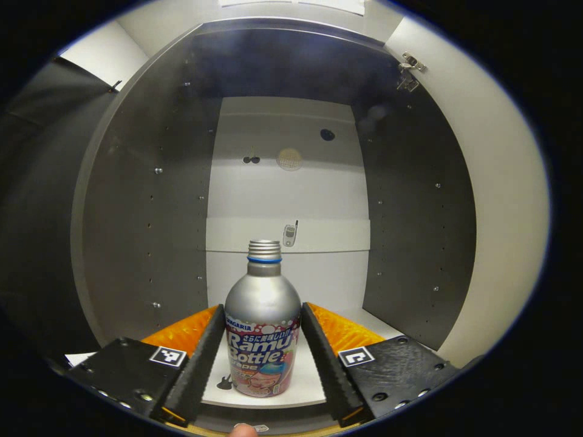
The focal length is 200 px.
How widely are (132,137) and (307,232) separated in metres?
0.324

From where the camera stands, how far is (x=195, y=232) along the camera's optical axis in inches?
11.05

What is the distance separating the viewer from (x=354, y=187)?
0.403 meters

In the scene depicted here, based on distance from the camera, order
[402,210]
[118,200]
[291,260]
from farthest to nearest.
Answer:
[291,260] > [402,210] > [118,200]

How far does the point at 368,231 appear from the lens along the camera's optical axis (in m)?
0.391

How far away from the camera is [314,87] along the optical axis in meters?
0.367

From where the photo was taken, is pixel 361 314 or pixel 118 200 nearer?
pixel 118 200

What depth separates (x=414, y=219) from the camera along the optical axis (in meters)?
0.259

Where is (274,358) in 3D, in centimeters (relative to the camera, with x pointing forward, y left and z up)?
(10.7, 0.8, -11.6)

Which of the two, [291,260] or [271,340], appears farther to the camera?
[291,260]

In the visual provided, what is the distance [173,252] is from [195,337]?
0.489 ft

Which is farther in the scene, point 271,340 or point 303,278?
point 303,278

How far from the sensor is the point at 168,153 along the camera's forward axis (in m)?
0.175

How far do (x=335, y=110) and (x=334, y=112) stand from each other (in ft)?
0.038

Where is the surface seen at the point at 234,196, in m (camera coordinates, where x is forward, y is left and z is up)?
(0.357, 0.107, 0.048)

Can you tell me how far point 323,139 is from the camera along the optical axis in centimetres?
41.0

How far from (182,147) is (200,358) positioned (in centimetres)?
25.7

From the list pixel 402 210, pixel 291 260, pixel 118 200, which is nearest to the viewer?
pixel 118 200

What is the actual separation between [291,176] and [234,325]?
32.9 cm

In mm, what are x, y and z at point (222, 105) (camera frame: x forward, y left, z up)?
(385, 161, 322)

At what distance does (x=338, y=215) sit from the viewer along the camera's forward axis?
1.265 feet

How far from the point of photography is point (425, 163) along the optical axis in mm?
223

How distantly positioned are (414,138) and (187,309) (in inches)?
17.61
